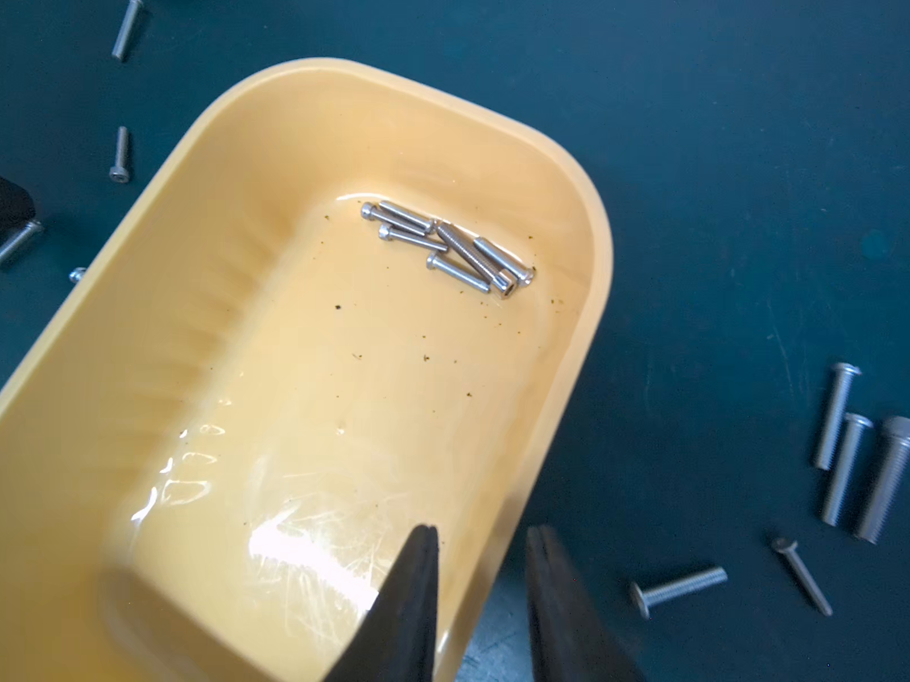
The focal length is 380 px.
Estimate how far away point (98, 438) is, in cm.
15.0
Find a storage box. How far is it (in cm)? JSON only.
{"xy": [182, 283], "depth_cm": 15.9}
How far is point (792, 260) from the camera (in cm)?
18.7
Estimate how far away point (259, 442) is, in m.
0.182
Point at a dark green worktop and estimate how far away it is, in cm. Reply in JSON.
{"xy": [744, 177], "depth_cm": 20.0}
